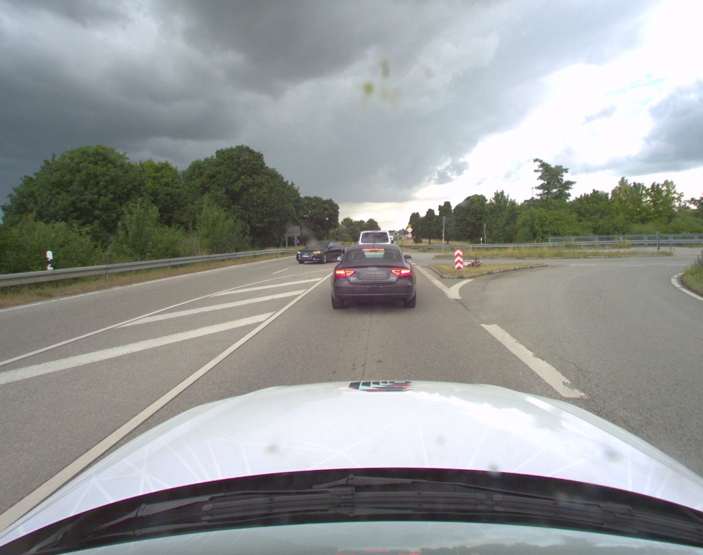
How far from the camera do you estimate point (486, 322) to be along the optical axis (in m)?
6.74

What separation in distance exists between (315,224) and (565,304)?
220 feet

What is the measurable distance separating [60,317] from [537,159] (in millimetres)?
45105

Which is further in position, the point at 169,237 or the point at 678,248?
the point at 678,248

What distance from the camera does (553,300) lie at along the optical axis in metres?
8.72

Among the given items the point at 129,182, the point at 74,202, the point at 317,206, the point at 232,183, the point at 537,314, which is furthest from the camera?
the point at 317,206

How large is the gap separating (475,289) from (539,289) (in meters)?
1.78

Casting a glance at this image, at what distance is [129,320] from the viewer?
25.7ft

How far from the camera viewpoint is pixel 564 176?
132 ft

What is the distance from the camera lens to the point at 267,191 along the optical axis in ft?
128

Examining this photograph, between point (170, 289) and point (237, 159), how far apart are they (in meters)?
31.8

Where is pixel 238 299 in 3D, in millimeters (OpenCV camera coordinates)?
(-2872, 517, 10150)

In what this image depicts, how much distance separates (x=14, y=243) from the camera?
12.5 m

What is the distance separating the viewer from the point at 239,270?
64.7ft

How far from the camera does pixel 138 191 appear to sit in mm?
36383

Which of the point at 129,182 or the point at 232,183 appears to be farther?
the point at 232,183

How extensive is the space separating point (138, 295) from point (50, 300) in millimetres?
2114

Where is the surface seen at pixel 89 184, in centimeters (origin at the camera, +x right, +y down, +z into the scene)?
(-2100, -752, 3150)

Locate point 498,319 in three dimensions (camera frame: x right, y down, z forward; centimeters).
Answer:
(268, 74, 684)

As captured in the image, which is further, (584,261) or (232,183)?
(232,183)

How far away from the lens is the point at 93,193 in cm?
3165

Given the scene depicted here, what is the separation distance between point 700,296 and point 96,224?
36.4 metres

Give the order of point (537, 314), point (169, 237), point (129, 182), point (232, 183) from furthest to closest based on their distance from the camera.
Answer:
point (232, 183), point (129, 182), point (169, 237), point (537, 314)
